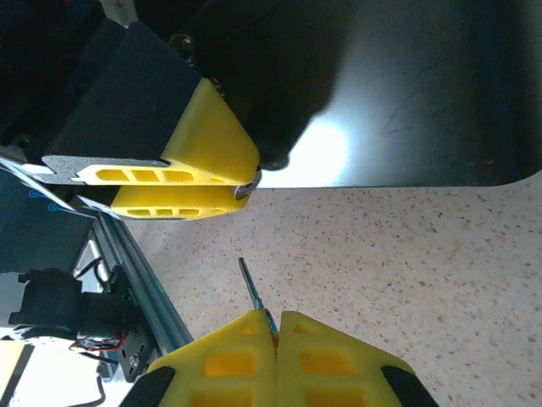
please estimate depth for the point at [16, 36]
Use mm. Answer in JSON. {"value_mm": 100}
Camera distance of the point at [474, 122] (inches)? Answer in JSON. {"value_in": 3.6}
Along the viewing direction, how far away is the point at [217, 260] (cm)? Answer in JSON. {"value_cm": 38.4}
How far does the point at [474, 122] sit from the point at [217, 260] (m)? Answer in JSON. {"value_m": 0.328}
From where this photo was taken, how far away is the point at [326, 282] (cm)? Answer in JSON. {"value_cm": 27.3}
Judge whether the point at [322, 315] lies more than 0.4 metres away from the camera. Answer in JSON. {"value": false}
